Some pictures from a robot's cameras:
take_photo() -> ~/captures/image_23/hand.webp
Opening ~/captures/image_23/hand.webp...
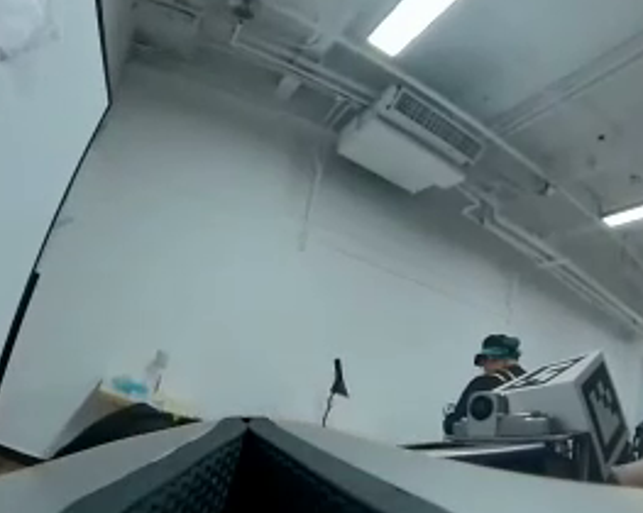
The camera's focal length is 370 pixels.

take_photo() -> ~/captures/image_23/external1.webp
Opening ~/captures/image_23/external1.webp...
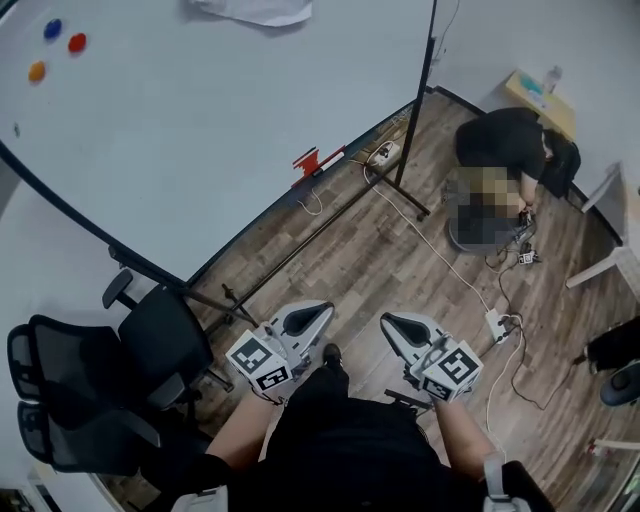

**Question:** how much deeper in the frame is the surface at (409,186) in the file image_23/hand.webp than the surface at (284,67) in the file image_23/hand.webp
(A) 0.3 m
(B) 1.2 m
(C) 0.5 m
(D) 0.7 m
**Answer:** (D) 0.7 m

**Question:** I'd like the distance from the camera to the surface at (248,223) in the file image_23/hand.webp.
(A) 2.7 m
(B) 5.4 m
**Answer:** (A) 2.7 m

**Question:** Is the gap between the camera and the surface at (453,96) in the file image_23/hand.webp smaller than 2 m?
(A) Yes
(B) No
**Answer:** (B) No

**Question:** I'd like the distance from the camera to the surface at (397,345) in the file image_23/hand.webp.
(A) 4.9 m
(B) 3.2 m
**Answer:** (B) 3.2 m

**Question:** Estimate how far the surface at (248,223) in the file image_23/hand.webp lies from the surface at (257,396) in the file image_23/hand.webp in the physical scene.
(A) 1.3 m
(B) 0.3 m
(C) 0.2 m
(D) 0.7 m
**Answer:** (A) 1.3 m

